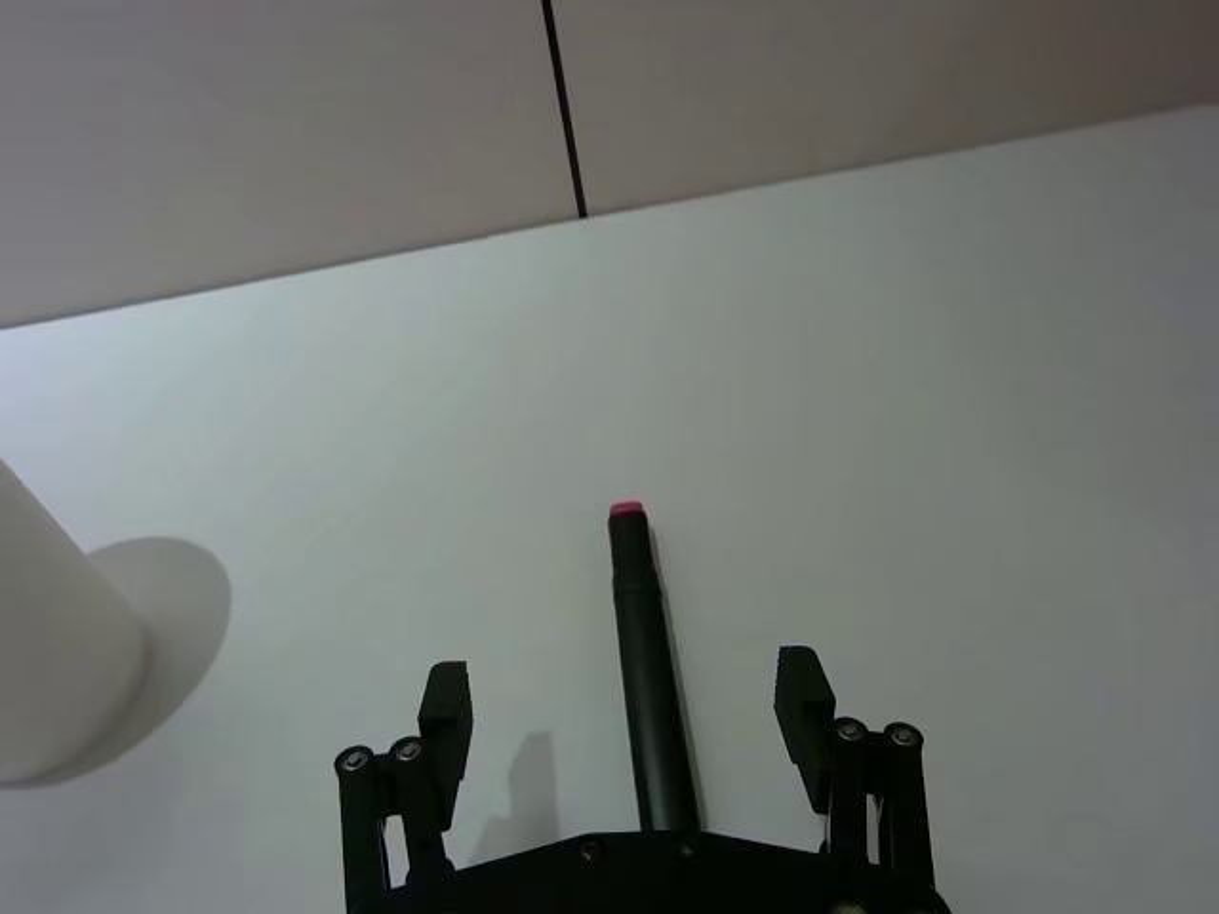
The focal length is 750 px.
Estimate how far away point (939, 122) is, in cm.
39.0
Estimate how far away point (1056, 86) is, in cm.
38.4
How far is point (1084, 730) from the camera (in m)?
0.209
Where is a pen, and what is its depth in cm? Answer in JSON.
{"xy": [637, 572], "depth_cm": 23.9}
